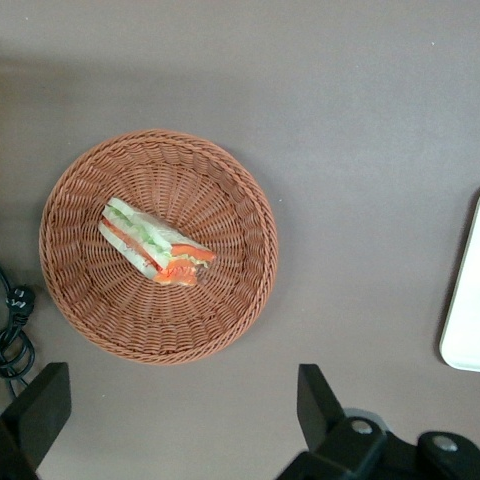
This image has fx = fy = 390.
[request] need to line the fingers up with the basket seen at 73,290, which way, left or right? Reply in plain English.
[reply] Relative to the end effector, the basket seen at 73,290 falls on the left.
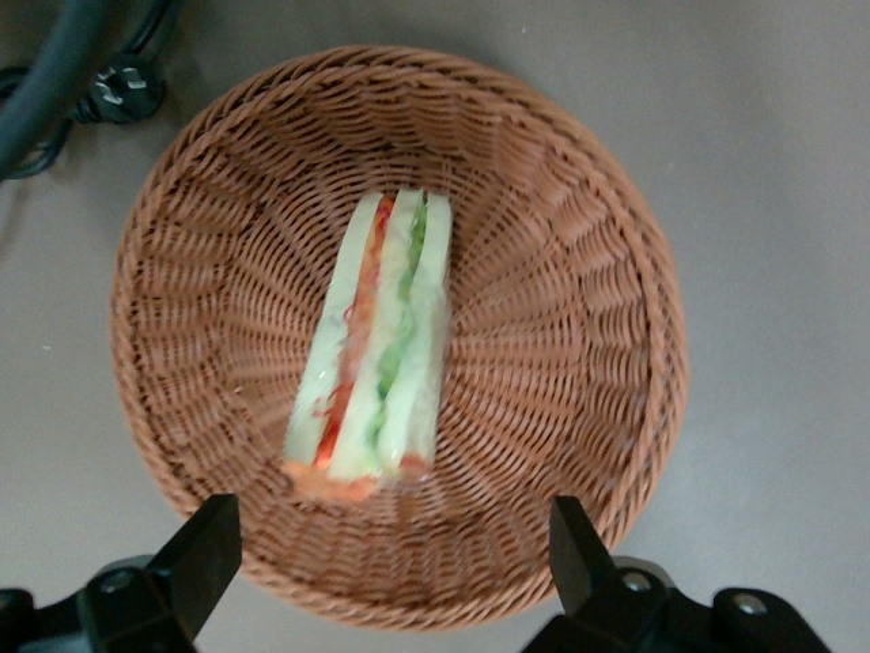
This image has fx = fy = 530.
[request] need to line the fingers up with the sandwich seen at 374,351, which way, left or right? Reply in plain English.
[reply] Relative to the end effector, the sandwich seen at 374,351 falls on the left.
